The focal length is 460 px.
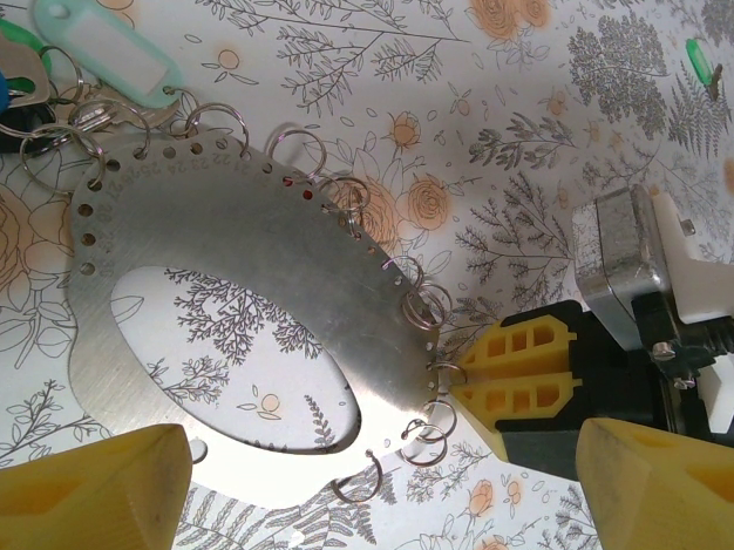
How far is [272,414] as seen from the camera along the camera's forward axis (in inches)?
7.31

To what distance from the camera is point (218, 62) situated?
0.600 feet

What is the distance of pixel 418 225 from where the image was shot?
23.3cm

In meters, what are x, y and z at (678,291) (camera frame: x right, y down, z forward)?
(0.086, 0.005, 0.124)

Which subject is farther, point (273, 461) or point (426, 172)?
point (426, 172)

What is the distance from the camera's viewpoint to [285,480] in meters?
0.187

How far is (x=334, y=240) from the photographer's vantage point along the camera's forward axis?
20.0cm

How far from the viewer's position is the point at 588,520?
0.296 meters

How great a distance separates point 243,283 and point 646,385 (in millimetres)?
155

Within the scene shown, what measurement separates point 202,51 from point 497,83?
17.5 cm

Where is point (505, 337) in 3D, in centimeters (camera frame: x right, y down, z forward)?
(6.6, 2.9, 21.5)

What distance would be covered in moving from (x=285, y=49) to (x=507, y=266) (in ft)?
0.544

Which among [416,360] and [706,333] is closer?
[706,333]

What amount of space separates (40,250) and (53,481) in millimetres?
102

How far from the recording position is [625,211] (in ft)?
0.453

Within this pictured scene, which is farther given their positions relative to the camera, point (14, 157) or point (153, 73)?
point (153, 73)

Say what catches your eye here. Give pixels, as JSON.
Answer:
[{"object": "keyring", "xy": [230, 239]}]

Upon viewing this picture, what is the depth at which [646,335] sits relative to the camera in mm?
131
